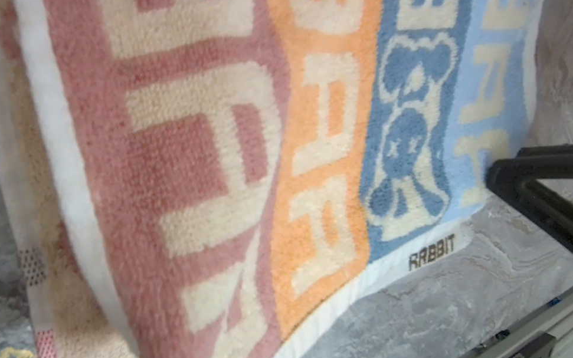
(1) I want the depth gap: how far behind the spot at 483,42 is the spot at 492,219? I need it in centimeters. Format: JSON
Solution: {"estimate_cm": 9.7}
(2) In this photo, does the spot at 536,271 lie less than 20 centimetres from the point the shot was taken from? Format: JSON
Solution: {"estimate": false}
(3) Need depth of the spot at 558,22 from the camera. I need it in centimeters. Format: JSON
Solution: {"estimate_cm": 29.9}
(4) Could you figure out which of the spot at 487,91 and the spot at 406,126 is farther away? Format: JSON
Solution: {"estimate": "spot at 487,91"}
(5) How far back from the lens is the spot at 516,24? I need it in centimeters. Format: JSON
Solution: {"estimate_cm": 23.8}
